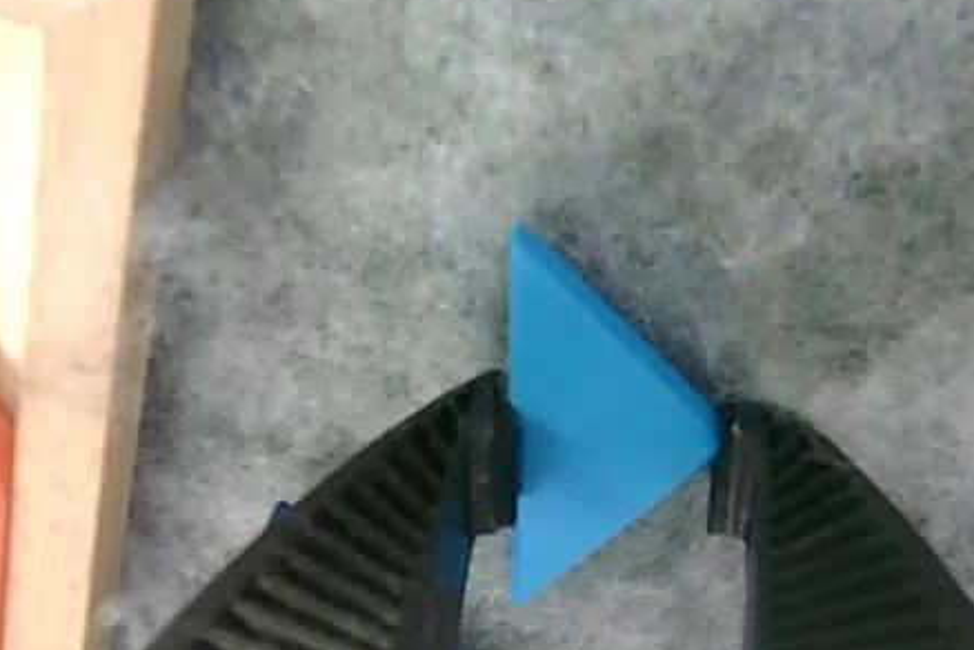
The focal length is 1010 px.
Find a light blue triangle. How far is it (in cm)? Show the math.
Location: (590, 388)
Edge pixels: (517, 415), (715, 410)
Size in the image = sqrt((715 - 517)**2 + (415 - 410)**2) = 198 px
Actual size ~ 2.2 cm
Distance = focal length * actual size / size in the image = 1010 * 2.2 / 198 = 11.2 cm
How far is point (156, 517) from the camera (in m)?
0.128
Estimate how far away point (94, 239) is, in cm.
10.2
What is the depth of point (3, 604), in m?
0.122
